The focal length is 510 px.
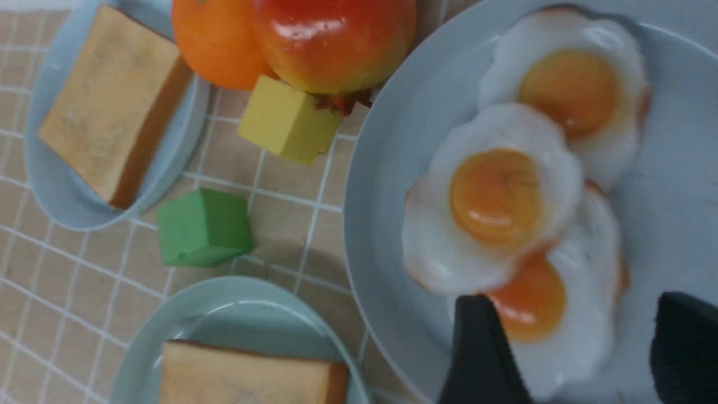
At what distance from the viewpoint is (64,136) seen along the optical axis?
383mm

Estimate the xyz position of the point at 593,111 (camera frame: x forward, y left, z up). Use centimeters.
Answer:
(21.0, -9.2, 4.1)

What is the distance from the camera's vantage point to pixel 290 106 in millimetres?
261

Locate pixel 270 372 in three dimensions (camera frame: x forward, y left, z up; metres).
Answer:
(0.254, 0.049, -0.080)

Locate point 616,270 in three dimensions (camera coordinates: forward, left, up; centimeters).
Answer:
(19.7, -9.5, -2.3)

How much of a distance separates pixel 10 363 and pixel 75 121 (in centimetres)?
19.8

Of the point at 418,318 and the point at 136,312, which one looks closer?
the point at 418,318

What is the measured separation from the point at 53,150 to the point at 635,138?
1.296ft

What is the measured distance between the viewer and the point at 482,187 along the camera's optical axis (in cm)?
21.4

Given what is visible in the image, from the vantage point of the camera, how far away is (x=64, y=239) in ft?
1.289

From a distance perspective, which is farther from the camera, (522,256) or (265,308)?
(265,308)

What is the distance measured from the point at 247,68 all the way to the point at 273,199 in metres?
0.075

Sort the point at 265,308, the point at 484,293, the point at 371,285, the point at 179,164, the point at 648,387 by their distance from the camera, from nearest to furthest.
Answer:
the point at 648,387 → the point at 484,293 → the point at 371,285 → the point at 265,308 → the point at 179,164

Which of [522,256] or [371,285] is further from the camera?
[371,285]

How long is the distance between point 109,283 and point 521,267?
0.288 meters

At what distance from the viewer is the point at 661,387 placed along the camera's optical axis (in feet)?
0.345

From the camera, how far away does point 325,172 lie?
0.937ft

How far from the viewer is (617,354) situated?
198 millimetres

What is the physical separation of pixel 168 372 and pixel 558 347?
0.690 ft

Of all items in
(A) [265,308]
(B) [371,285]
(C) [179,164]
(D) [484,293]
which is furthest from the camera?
(C) [179,164]

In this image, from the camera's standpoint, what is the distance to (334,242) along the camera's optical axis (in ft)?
0.902

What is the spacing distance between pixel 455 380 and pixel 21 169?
0.479 metres

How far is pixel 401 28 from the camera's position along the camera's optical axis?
0.236m
